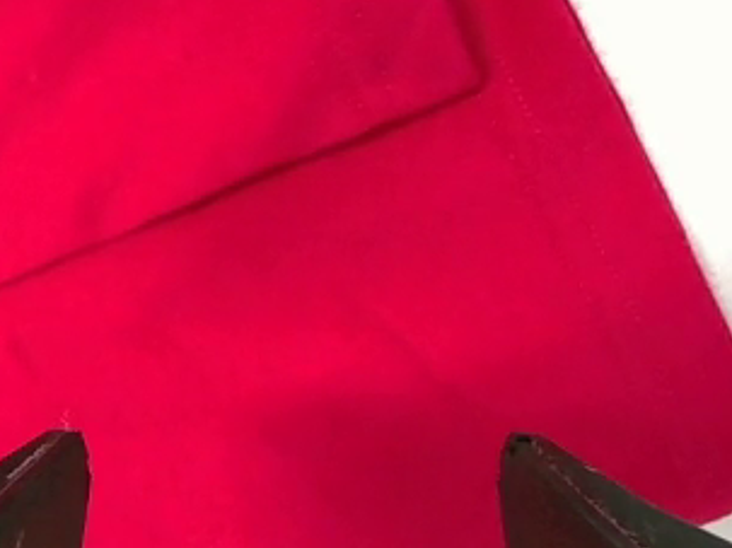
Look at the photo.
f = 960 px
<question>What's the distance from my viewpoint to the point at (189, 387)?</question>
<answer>roughly 19.6 cm</answer>
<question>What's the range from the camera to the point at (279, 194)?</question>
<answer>roughly 19.0 cm</answer>
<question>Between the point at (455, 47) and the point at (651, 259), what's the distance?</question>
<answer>roughly 5.5 cm</answer>
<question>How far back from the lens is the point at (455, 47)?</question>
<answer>roughly 18.5 cm</answer>
